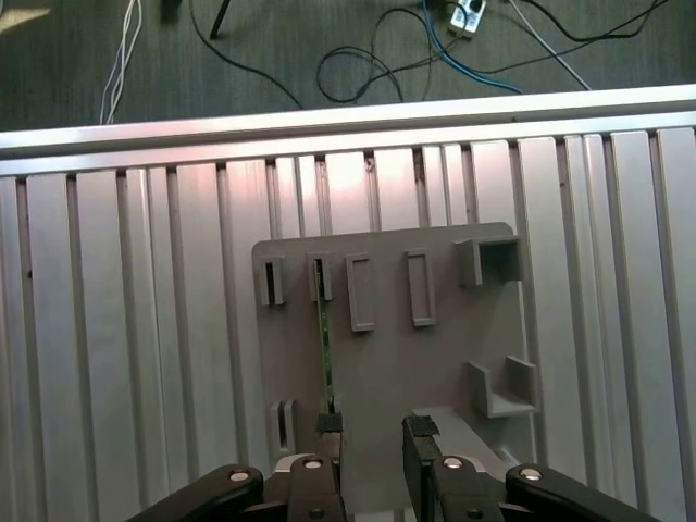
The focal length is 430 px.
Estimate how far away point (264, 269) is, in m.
0.31
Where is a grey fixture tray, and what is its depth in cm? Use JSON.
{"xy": [426, 331], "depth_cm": 33.7}
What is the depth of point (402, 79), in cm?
119.3
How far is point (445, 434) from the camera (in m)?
0.28
